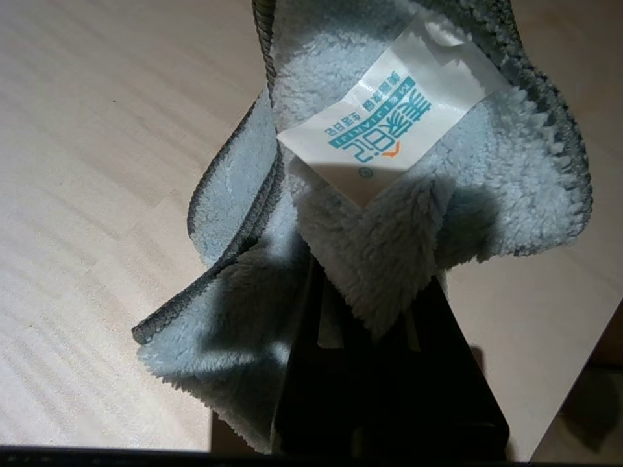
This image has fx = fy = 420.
So how far away from us is the surface at (104,121) in this picture in cm? Leave out the unit. 20.0
Which is at less depth: the surface at (161,122) or the surface at (66,425)? surface at (66,425)
Estimate how far from the lens the surface at (183,42) is. Answer in cm. Leave out the unit. 21.6
How far away does the surface at (174,432) sit from the point where this was shot in cm? Leave out the unit. 17.3
I'd like the distance from the camera to the surface at (193,124). Answer in cm. Leave out the unit. 20.6
